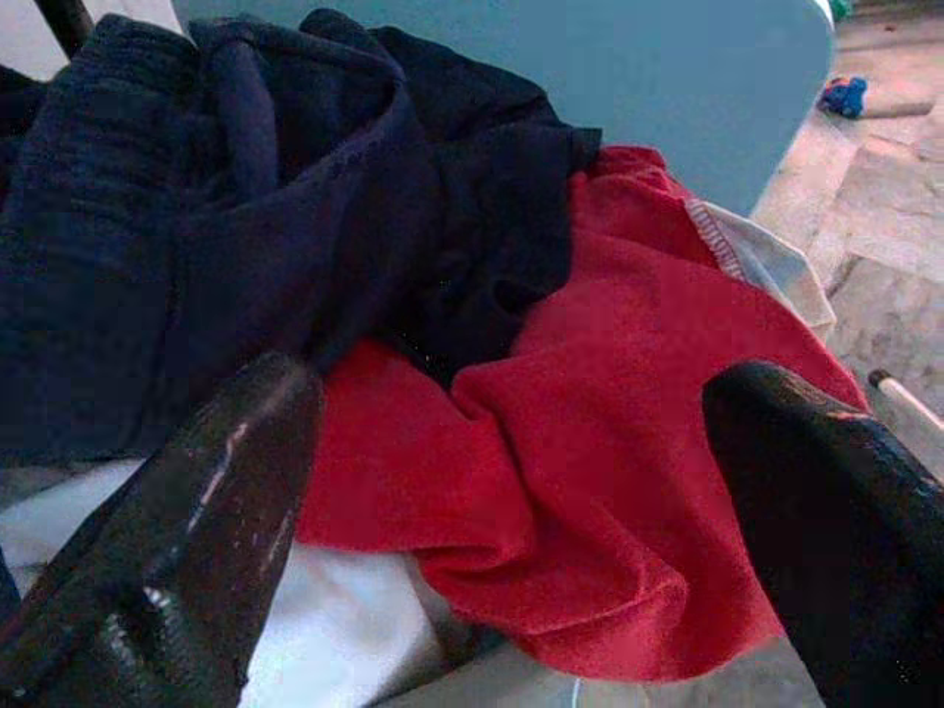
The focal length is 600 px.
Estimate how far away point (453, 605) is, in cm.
13.8
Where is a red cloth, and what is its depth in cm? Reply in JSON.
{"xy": [555, 494], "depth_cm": 14.8}
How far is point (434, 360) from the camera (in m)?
0.19
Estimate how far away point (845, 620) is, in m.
0.07
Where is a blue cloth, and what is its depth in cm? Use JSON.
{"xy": [257, 188], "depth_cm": 16.1}
